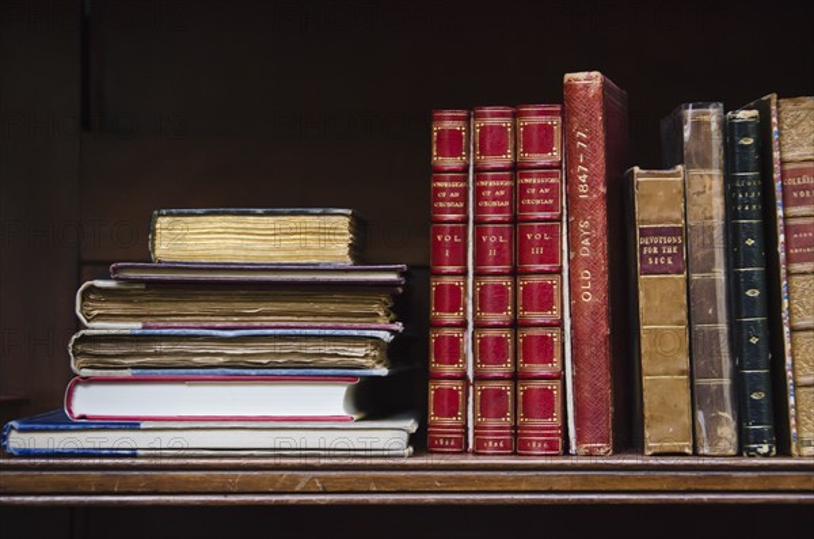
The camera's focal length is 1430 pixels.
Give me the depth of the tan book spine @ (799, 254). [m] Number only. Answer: 0.826
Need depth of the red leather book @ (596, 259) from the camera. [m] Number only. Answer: 0.836
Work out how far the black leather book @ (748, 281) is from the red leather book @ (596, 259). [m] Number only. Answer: 0.089
